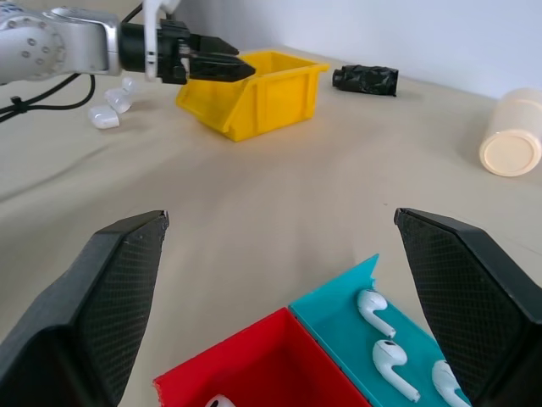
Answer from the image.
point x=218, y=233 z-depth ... 27 centimeters.
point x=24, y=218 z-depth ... 28 centimeters.
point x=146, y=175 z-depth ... 35 centimeters.
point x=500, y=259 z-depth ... 7 centimeters.
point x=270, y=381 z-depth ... 17 centimeters.
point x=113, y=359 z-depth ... 6 centimeters.
